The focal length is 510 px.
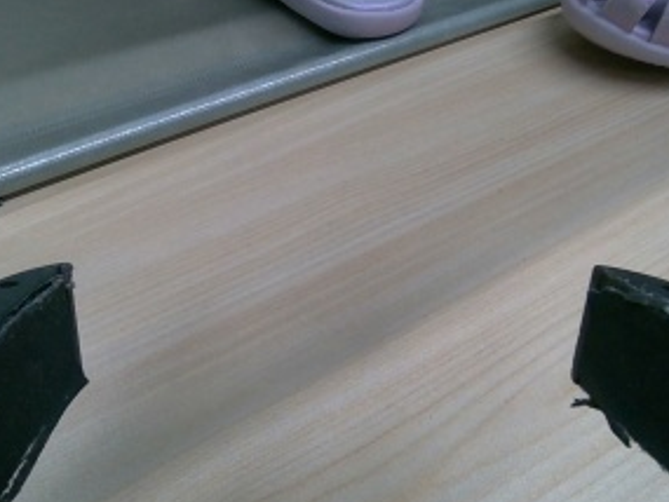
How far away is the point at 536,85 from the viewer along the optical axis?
0.24 metres

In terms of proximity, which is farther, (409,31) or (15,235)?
(409,31)

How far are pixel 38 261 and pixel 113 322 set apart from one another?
0.04m

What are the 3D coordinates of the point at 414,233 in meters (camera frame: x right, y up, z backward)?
(0.027, 0.006, -0.179)

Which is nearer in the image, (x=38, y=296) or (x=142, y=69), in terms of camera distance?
(x=38, y=296)

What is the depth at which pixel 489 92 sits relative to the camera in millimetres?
234

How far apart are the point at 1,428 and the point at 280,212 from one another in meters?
0.12

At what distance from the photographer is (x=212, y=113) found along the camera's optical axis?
195mm

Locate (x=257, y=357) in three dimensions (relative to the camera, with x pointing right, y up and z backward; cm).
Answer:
(-2.2, -3.1, -14.4)

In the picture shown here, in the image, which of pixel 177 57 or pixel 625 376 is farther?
pixel 177 57

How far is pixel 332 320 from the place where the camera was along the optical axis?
15.5 centimetres

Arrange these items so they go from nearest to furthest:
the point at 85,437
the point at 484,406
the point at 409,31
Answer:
the point at 85,437, the point at 484,406, the point at 409,31

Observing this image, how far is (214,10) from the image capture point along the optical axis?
24.7 cm

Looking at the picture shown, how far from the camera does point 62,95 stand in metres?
0.20

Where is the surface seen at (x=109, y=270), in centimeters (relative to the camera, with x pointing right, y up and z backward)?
(-7.1, -0.6, -15.5)

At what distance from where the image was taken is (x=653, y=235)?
191 mm

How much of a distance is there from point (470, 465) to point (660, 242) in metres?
0.11

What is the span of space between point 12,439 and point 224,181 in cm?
12.7

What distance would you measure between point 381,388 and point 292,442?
2.9 cm

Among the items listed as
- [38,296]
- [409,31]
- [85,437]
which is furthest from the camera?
[409,31]

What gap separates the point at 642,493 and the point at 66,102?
229mm

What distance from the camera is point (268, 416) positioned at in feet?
0.44

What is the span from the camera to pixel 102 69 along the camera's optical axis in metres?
0.21
